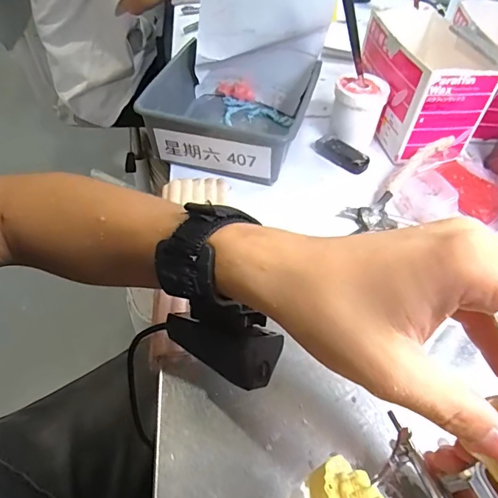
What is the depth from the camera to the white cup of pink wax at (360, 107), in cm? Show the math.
Opposite edges: (368, 73), (342, 141)
Physical span across the view ≈ 8.0 cm
Span in pixels = sqrt((368 - 342)^2 + (141 - 73)^2) = 73 px
Focal length ≈ 430 px
Distance = focal length * physical span / span in pixels = 430 * 8.0 / 73 = 47.1 cm
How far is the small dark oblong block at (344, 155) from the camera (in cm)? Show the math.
Opposite edges: (316, 140), (366, 169)
Physical span across the view ≈ 6.2 cm
Span in pixels = sqrt((366 - 316)^2 + (169 - 140)^2) = 58 px
Distance = focal length * physical span / span in pixels = 430 * 6.2 / 58 = 46.0 cm
